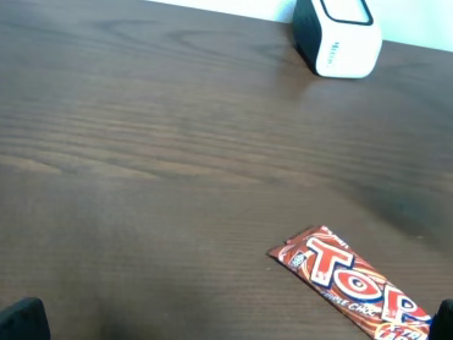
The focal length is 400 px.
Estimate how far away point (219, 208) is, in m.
0.31
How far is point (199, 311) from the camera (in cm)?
24.7
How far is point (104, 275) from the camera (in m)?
0.25
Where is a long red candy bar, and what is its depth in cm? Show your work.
Pixel: (314, 253)
Edge pixels: (358, 325), (392, 285)
Apparent size = √((392 − 358)² + (325 − 285)²) = 52 px
Actual size ≈ 3.6 cm
Depth = focal length × actual size ÷ apparent size = 400 × 3.6 ÷ 52 = 27.7 cm
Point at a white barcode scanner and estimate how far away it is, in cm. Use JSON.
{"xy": [336, 27], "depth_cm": 46.4}
